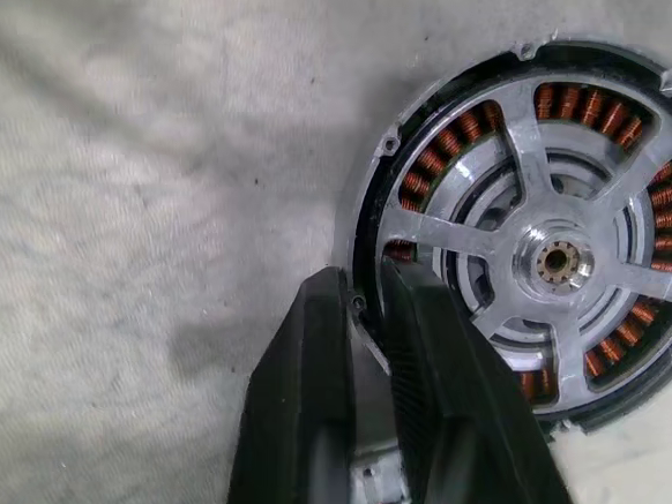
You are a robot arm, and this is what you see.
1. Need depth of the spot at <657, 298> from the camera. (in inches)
4.5 inches
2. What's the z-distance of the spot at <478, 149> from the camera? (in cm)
10.9 centimetres
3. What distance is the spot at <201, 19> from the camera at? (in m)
0.107 metres
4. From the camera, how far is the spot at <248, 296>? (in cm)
11.4 centimetres
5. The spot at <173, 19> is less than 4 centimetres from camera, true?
nope
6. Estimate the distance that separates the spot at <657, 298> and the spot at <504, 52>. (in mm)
72 millimetres
